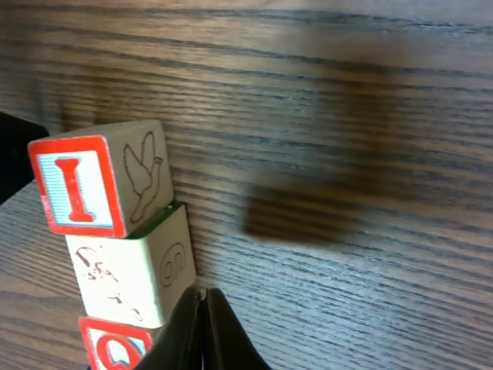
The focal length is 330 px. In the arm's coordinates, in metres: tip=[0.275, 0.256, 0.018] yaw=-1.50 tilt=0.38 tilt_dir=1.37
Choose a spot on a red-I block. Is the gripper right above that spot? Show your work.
Red-I block: pixel (103, 180)
Spot straight below the gripper: (229, 258)
Offset right in the picture ≈ -0.029 m
Offset up in the picture ≈ 0.035 m
Picture right, in the arm's axes = (cos(yaw), sin(yaw)) = (cos(-1.50), sin(-1.50)) = (0.071, -0.997)
Picture up, in the arm's axes = (-sin(yaw), cos(yaw)) = (0.997, 0.071)
Move = offset right × picture right + offset up × picture up = -0.029 × (0.071, -0.997) + 0.035 × (0.997, 0.071) = (0.033, 0.031) m
Goal = tip + move = (0.275, 0.256) + (0.033, 0.031) = (0.308, 0.287) m
Length of the move = √(0.033² + 0.031²) = 0.045 m
Lined up (within 0.02 m)? 0.045 ≥ 0.02, so no
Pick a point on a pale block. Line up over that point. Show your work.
Pale block: pixel (133, 272)
Spot straight below the gripper: (229, 258)
Offset right in the picture ≈ -0.022 m
Offset up in the picture ≈ 0.008 m, after correcting for the viewing angle (in raw pixels, the point is below the landing spot)
Picture right, in the arm's axes = (cos(yaw), sin(yaw)) = (cos(-1.50), sin(-1.50)) = (0.071, -0.997)
Picture up, in the arm's axes = (-sin(yaw), cos(yaw)) = (0.997, 0.071)
Move = offset right × picture right + offset up × picture up = -0.022 × (0.071, -0.997) + 0.008 × (0.997, 0.071) = (0.006, 0.023) m
Goal = tip + move = (0.275, 0.256) + (0.006, 0.023) = (0.281, 0.279) m
Length of the move = √(0.006² + 0.023²) = 0.024 m
Already lined up (within 0.02 m)? 0.024 ≥ 0.02, so no
